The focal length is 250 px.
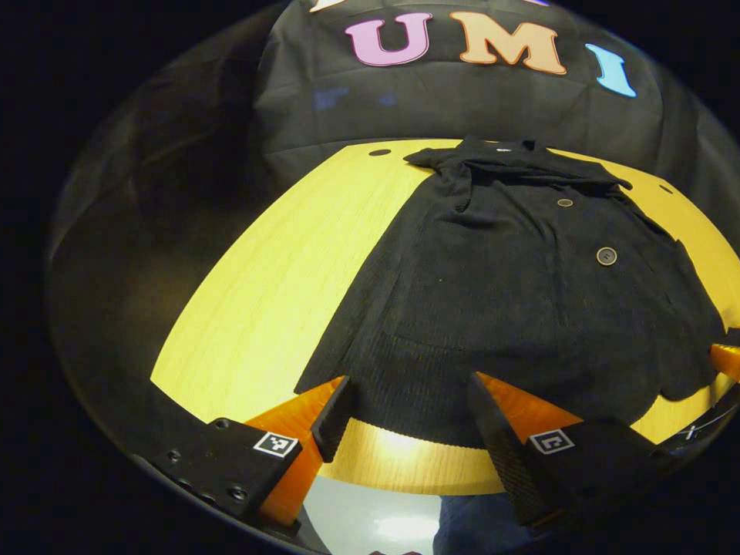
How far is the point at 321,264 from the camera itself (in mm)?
225

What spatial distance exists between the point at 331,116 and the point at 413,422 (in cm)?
90.9

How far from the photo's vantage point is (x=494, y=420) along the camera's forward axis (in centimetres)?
8.0

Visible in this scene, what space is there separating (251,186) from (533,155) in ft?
2.759

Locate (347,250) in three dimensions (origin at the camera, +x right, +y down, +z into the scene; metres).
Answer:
(-0.022, -0.029, 0.231)

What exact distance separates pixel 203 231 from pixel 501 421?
0.703m

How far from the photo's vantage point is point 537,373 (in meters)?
0.109

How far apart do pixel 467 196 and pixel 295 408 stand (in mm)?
271

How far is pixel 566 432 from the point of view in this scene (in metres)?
0.050

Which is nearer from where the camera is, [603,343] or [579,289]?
[603,343]

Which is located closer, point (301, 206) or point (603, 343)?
point (603, 343)

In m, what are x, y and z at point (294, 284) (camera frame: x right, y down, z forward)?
(-0.069, 0.006, 0.212)

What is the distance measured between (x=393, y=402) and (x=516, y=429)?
7.4 centimetres

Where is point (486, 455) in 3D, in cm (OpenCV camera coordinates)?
(5.7, 11.2, 8.8)

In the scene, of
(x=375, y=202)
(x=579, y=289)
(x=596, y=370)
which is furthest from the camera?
(x=375, y=202)

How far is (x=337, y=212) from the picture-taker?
11.55 inches

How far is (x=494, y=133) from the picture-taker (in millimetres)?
568

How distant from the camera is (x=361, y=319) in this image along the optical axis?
169 mm

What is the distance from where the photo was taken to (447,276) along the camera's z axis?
0.179 meters

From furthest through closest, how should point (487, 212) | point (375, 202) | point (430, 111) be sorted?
point (430, 111) → point (375, 202) → point (487, 212)

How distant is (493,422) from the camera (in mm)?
81

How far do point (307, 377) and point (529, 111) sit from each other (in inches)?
35.17

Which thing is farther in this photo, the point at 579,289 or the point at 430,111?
the point at 430,111
